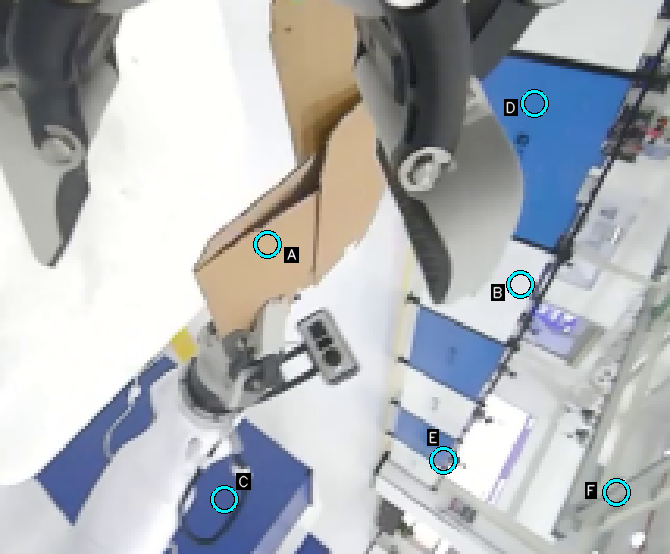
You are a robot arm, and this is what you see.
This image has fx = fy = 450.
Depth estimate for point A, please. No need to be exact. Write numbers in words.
Twenty-five centimetres

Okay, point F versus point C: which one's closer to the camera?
Point C

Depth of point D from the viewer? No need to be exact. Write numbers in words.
Two hundred eighty-four centimetres

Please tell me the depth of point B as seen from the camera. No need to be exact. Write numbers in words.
Four hundred three centimetres

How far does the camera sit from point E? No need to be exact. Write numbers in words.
Seven hundred thirty centimetres

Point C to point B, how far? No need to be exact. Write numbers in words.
Three hundred thirty centimetres

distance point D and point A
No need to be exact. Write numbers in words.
Three hundred three centimetres

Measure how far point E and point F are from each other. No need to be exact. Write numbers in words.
Two hundred nineteen centimetres

